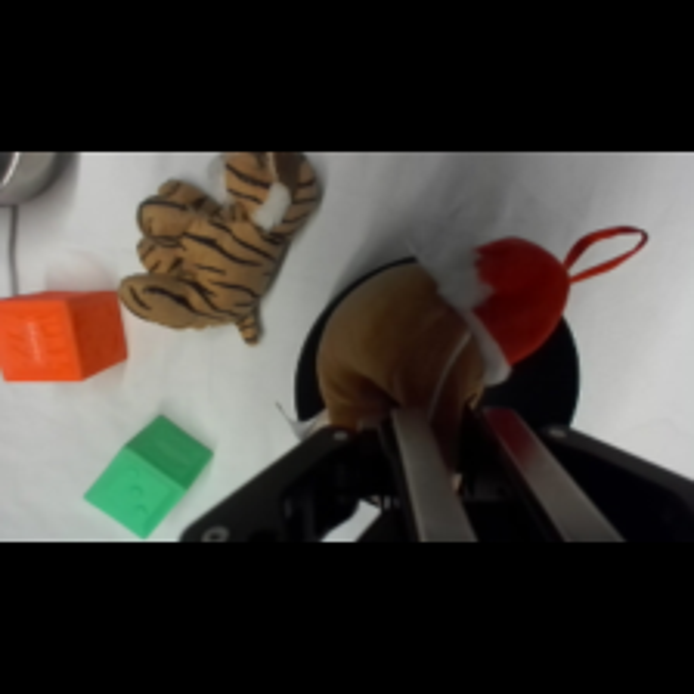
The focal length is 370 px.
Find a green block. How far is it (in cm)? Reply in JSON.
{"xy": [147, 472], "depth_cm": 26.4}
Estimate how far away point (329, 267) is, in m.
0.276
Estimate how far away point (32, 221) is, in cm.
27.3
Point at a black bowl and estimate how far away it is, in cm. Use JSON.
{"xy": [562, 388], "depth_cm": 24.0}
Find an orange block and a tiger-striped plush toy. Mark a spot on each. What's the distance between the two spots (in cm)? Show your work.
Orange block: pixel (63, 333), depth ~ 24.1 cm
Tiger-striped plush toy: pixel (218, 249), depth ~ 21.6 cm
Difference in the image plane ~ 11.8 cm
Depth difference = 24.1 - 21.6 = 2.5 cm
Straight-line distance = sqrt(difference in the image plane**2 + depth difference**2) = sqrt(11.8**2 + 2.5**2) = 12.1 cm
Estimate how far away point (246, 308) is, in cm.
24.6
